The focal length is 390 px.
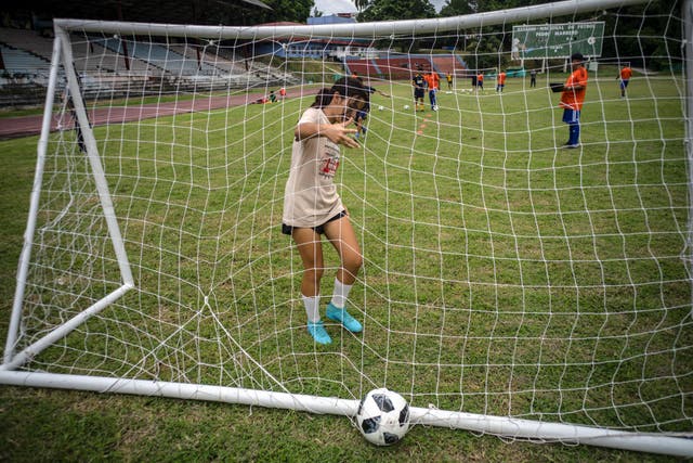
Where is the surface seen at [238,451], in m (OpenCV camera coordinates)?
(-0.56, 1.14, 2.00)

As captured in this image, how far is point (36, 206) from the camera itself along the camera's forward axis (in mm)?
2494

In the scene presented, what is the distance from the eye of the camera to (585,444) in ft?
6.57

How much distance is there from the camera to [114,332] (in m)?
2.93

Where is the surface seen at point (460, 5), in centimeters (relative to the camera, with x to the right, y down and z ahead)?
(2173, -4284, 7344)

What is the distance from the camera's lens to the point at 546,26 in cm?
229

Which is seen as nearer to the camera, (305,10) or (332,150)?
(332,150)

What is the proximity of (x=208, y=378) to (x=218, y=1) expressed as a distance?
27.6 metres

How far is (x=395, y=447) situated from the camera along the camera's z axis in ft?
6.66

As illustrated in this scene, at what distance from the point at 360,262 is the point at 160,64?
26.7 m

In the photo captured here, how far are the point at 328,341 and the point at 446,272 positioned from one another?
56.1 inches

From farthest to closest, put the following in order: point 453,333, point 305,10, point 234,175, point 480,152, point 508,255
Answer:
point 305,10 > point 480,152 > point 234,175 > point 508,255 > point 453,333

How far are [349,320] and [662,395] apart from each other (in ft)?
6.49

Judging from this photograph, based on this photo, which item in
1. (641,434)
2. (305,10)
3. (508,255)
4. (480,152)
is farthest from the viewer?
(305,10)

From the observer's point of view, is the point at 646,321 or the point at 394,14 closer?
the point at 646,321

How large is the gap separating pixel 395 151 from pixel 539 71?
4951 mm

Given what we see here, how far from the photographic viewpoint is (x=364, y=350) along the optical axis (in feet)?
8.84

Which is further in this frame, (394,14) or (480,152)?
(394,14)

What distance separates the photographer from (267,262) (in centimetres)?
387

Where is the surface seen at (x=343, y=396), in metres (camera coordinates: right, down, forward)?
(-0.02, 0.99, 2.32)

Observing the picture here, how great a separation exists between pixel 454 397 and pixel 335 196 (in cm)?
146

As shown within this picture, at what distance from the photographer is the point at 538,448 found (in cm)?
201

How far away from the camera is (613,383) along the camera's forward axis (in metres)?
2.37
